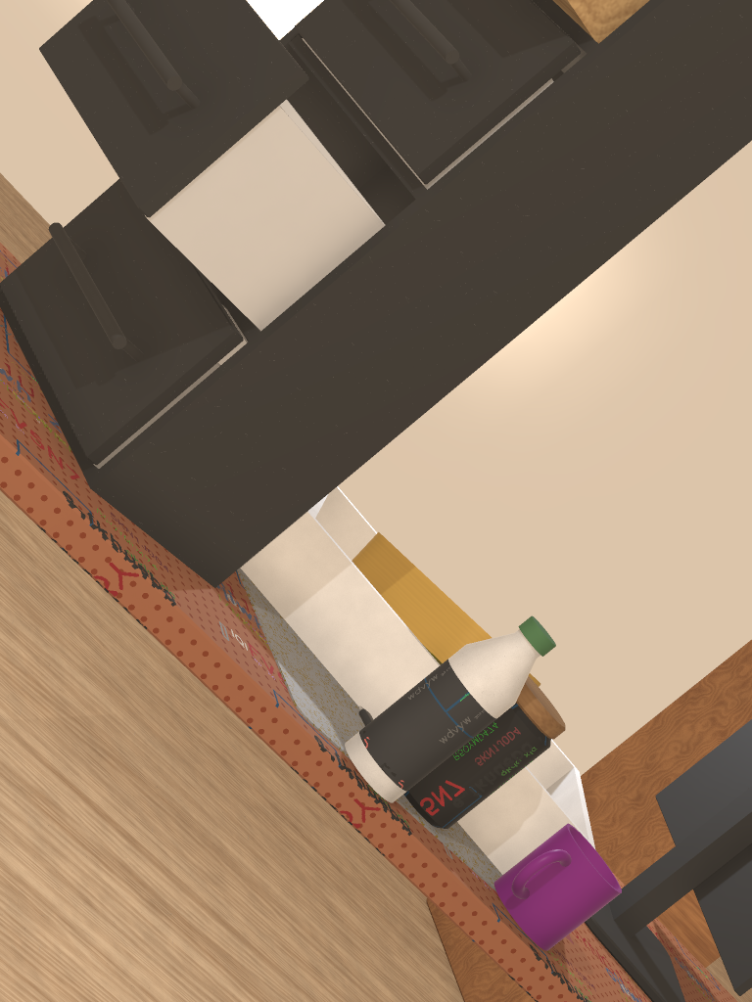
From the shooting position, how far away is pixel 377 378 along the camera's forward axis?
1535 millimetres

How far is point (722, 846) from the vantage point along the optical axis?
1.989 m

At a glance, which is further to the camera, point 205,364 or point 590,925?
point 590,925

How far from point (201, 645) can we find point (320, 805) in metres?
2.613

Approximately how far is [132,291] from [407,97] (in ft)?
0.839

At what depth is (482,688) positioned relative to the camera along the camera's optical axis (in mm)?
1555

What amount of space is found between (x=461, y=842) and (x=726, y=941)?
308mm

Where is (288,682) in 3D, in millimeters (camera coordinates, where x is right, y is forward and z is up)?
(-68, 1580, -140)

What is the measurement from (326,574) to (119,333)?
33.4 cm

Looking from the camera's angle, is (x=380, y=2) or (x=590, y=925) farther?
(x=590, y=925)

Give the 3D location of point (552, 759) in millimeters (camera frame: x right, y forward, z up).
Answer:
(172, 1994, -252)

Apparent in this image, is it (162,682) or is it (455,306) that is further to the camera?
(162,682)

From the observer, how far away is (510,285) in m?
1.531

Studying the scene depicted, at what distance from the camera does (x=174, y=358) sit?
4.898 feet

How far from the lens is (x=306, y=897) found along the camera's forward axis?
3529 mm

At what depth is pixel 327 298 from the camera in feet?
4.818

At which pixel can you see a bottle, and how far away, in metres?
[446, 709], 1.558 metres

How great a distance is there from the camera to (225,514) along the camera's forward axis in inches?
61.33
